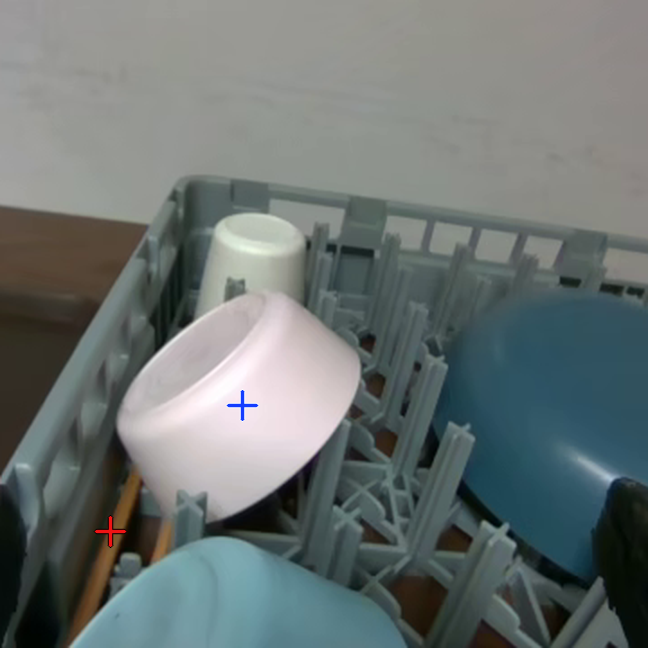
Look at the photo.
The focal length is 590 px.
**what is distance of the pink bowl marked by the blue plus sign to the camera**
About 22.5 cm.

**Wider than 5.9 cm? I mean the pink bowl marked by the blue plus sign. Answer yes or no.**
Yes.

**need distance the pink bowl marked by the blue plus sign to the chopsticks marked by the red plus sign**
Somewhere around 9.4 cm.

